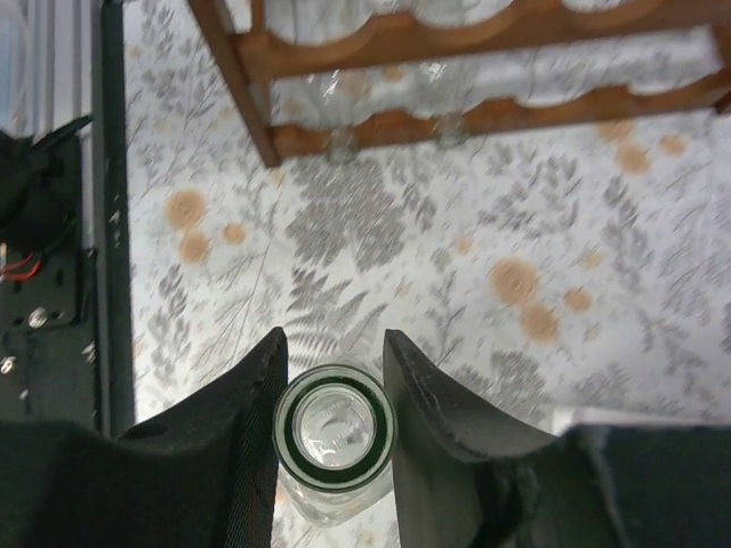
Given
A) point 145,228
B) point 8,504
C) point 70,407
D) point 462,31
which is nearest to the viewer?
point 8,504

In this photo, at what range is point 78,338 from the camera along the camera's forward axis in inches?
16.67

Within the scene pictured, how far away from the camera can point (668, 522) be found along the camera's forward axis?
0.031m

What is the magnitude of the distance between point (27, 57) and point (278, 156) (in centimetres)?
31.1

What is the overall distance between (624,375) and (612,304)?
0.192 ft

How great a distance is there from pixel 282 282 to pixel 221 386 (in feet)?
1.126

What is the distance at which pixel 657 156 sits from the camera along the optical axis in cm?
45.7

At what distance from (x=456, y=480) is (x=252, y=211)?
1.368 ft

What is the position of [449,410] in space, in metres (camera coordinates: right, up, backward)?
(0.014, -0.024, -0.086)

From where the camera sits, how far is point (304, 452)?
4.40 inches

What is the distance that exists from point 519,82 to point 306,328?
0.309m

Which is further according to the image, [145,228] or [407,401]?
[145,228]

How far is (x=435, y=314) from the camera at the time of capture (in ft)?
1.391

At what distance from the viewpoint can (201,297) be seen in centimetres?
43.4

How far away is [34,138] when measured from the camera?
1.559ft

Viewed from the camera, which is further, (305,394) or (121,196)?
(121,196)

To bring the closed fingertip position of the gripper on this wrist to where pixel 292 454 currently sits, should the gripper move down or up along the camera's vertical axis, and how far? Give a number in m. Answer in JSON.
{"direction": "down", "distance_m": 0.021}

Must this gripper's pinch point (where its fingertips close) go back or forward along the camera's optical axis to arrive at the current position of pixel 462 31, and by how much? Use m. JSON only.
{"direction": "forward", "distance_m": 0.194}

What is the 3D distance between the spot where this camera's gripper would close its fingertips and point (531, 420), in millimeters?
303

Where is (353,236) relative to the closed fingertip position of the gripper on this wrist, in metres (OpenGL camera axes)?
(-0.003, 0.053, -0.296)

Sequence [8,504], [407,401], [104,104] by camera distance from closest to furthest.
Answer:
[8,504] < [407,401] < [104,104]

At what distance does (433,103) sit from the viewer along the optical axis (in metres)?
0.479

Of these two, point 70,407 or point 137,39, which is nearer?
point 70,407

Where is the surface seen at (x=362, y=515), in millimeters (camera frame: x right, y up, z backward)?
(-2, -189, -383)

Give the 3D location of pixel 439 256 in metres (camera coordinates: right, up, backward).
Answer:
(0.064, 0.015, -0.438)

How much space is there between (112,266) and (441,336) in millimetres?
306

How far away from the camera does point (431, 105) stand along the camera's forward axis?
0.478 meters
